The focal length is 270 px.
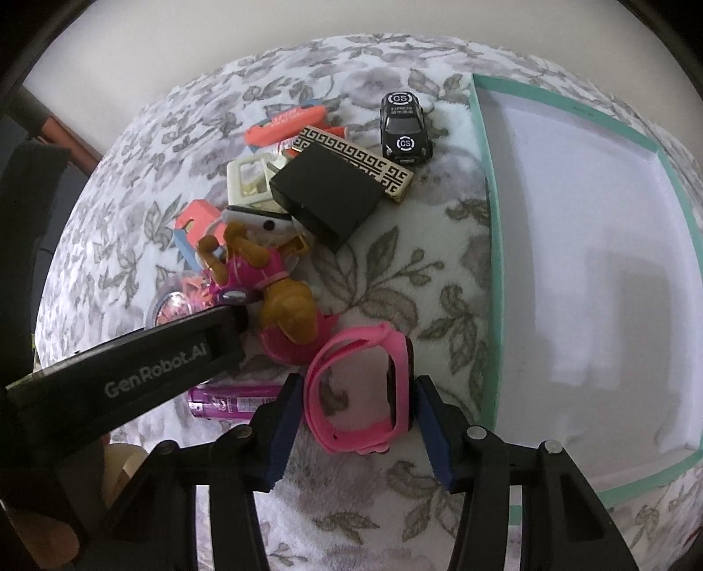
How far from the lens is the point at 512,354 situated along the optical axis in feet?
0.398

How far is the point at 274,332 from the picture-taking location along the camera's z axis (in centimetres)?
11.6

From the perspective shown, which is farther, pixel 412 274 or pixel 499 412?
pixel 412 274

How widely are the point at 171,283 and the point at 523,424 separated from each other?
227 mm

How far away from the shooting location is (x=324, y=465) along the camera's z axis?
0.128m

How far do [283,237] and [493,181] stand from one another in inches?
4.43

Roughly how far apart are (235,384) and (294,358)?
0.188 ft

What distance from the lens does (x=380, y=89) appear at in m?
0.191

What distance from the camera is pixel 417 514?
0.366 feet

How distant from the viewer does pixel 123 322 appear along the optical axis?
186 millimetres

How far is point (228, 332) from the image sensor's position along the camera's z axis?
9.8 cm

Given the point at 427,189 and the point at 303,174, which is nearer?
the point at 303,174

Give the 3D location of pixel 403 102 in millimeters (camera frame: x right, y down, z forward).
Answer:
(33, -146, 148)

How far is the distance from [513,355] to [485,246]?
6.4 cm

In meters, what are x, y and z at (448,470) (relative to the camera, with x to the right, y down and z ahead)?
(0.026, 0.045, 0.063)

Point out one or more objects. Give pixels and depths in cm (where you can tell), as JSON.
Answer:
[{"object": "open shallow box", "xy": [497, 246]}, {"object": "pink watch", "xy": [360, 391], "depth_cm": 13.5}, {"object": "floral blanket", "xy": [396, 272], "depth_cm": 14.7}, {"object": "black box", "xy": [325, 198], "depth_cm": 12.8}, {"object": "black toy car", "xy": [405, 125], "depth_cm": 14.7}]

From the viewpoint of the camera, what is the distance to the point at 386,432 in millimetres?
110

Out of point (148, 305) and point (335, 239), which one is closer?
point (335, 239)
